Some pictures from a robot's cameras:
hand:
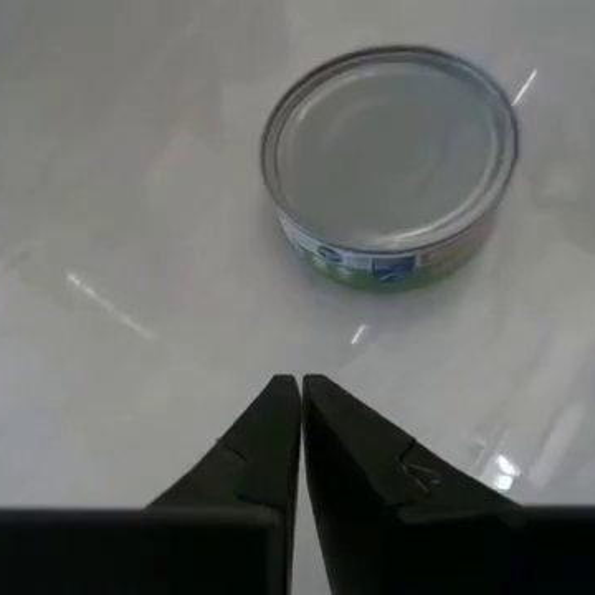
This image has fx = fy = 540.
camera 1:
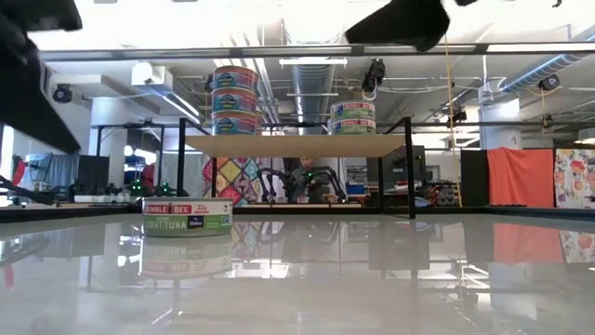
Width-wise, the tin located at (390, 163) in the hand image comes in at 8 cm.
